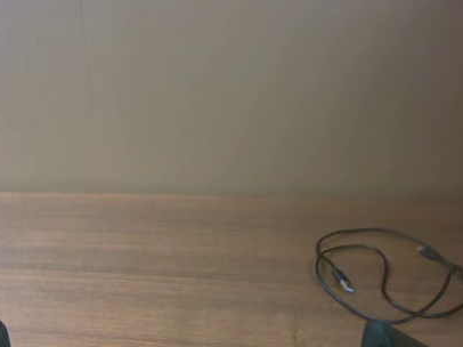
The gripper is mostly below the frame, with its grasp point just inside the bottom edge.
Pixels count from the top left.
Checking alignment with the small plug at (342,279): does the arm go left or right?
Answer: right
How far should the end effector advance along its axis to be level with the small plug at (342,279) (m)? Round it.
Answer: 0.27m
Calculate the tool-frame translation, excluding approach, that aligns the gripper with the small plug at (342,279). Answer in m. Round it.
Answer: right: 0.17m / down: 0.18m
